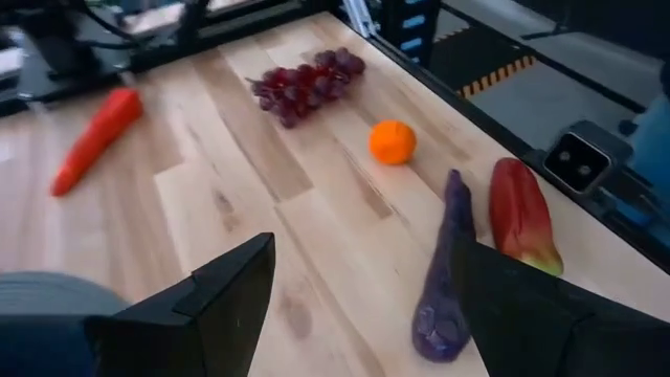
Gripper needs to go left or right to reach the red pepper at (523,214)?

Confirmed: right.

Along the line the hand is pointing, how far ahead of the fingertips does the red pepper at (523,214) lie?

Roughly 13.5 centimeters.

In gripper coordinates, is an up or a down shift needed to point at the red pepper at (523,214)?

Shift down.

